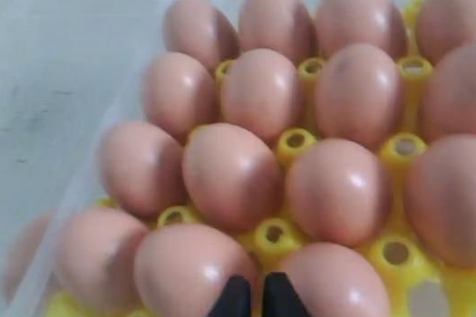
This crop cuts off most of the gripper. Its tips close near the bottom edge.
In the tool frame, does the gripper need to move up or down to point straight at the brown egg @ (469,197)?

Up

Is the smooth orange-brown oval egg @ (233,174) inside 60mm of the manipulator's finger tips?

Yes

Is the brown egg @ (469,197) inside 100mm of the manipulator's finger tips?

Yes

